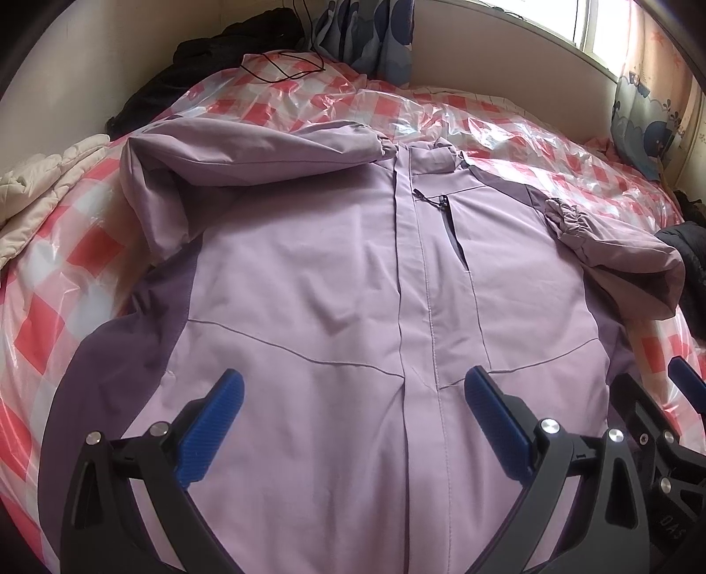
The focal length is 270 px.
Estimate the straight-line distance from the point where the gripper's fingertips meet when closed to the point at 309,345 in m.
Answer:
0.067

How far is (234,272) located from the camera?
228 millimetres

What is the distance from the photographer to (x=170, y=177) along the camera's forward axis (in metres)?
0.231

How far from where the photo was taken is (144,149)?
0.562ft

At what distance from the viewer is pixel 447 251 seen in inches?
10.47

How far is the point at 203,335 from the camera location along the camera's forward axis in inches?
7.39

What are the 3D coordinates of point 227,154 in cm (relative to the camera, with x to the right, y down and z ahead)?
(-13.1, -14.6, 22.9)

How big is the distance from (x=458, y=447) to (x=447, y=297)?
12.8 centimetres

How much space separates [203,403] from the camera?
0.080 metres

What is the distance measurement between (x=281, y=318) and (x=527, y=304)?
22.0 centimetres

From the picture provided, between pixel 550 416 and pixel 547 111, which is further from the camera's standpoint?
pixel 547 111

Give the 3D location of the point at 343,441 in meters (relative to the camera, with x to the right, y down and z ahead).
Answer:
(-0.007, 0.087, 0.145)

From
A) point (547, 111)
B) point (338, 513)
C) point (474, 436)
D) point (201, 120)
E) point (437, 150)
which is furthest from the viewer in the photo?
point (547, 111)

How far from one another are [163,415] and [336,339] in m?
0.142

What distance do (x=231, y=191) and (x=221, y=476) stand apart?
0.986 feet

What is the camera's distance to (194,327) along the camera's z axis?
7.54 inches

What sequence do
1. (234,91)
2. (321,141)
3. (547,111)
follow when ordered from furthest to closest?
(547,111), (234,91), (321,141)

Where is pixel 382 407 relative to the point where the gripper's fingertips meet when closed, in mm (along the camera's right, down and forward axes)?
(17, 34, 27)

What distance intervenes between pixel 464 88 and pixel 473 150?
1.723 feet

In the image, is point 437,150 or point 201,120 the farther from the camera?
point 437,150

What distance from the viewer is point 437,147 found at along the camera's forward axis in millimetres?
396

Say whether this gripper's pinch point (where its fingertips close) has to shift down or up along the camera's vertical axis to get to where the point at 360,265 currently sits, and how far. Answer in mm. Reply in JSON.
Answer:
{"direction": "up", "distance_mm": 63}

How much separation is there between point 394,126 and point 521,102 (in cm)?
69.4

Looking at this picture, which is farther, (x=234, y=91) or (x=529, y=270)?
(x=234, y=91)

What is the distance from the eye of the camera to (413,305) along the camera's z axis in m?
0.221

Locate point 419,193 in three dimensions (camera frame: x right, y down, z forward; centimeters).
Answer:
(8.8, -14.0, 34.5)

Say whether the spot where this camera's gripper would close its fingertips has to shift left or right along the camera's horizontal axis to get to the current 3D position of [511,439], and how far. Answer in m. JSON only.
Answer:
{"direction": "right", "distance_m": 0.050}
